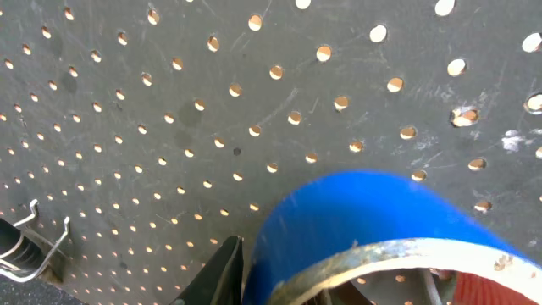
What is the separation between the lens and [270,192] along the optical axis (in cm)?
13.2

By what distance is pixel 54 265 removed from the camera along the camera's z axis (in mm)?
234

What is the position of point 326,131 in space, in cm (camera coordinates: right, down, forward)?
(2.3, -0.9, 11.1)

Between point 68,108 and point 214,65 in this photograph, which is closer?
point 214,65

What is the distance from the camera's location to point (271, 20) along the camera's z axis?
9.7 cm

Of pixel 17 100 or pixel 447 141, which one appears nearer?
pixel 447 141

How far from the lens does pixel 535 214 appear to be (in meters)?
0.10

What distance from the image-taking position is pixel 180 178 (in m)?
0.14

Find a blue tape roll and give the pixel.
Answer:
(364,221)

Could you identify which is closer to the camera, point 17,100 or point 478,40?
point 478,40

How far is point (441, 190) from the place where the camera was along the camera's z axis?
109mm

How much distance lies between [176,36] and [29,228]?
20.8 cm

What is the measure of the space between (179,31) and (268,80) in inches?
1.55

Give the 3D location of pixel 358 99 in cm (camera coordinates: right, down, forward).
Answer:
(3.3, -2.0, 10.1)

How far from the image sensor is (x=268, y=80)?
107mm

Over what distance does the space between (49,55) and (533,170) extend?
206 mm

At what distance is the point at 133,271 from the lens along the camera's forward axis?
0.663ft

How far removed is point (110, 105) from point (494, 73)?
15.3 cm
